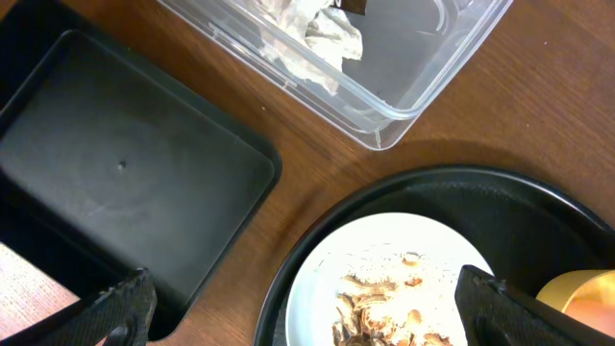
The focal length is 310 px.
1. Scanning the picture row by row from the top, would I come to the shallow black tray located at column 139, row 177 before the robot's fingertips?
yes
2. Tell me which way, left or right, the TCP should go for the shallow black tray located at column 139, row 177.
left
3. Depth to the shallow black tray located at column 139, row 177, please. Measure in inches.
11.5
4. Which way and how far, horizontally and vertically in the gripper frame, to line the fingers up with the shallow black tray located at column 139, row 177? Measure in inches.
left: 6.3, then down: 2.3
